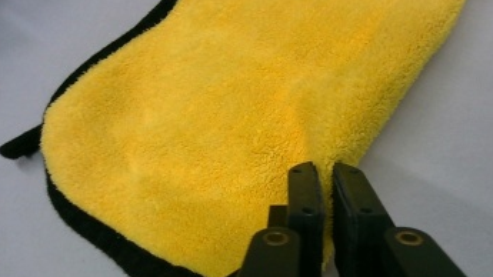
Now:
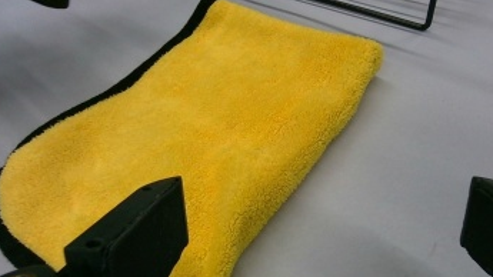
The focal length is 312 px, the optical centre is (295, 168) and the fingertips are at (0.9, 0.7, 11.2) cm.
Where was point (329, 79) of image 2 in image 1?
out of view
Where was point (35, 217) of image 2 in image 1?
[91, 180]
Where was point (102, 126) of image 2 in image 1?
[142, 68]
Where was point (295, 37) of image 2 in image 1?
out of view
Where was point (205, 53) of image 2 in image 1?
out of view
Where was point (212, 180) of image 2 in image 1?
[293, 124]
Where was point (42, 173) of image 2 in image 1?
[87, 129]
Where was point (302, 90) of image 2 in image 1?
[386, 1]
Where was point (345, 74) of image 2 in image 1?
out of view
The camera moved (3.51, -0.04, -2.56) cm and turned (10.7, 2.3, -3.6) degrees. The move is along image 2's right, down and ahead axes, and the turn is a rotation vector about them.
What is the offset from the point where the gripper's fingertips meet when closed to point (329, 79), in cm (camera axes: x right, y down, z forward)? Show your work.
In image 1: out of view, so can't triangulate
Depth by eye ≈ 18.0 cm
Right of the camera = (x - centre x) · depth / focal length = (329 - 295) · 18.0 / 312 = 2.0 cm
Down from the camera = (y - centre y) · depth / focal length = (79 - 168) · 18.0 / 312 = -5.1 cm
From the fingertips = (right, down, depth) - fingertips = (2.0, -5.1, 18.0) - (0.9, 0.7, 11.2) = (1.1, -5.8, 6.8) cm
If I closed now, would that point be between the fingertips? no
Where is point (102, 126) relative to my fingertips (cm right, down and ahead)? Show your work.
In image 1: (142, 68)
Lens distortion: small
With the camera's turn undone = (142, 68) rotated by (-10.7, -2.3, 3.6) degrees = (138, 119)
Parallax in x = 138 - 102 = 36 px
Pixels from centre = 138 - 295 = -157 px
Depth = (focal length · move right - pixels from centre · move ahead) / parallax = (312 · 3.51 - (-157) · (-2.56)) / 36 = (1095.12 - 401.92) / 36 = 693.2 / 36 = 19.3 cm
Right of the camera = (x - centre x) · depth / focal length = (102 - 295) · 19.3 / 312 = -11.9 cm
Down from the camera = (y - centre y) · depth / focal length = (126 - 168) · 19.3 / 312 = -2.6 cm
From the fingertips = (right, down, depth) - fingertips = (-11.9, -2.6, 19.3) - (0.9, 0.7, 11.2) = (-12.8, -3.3, 8.1) cm
If I closed now, would that point be between the fingertips? no
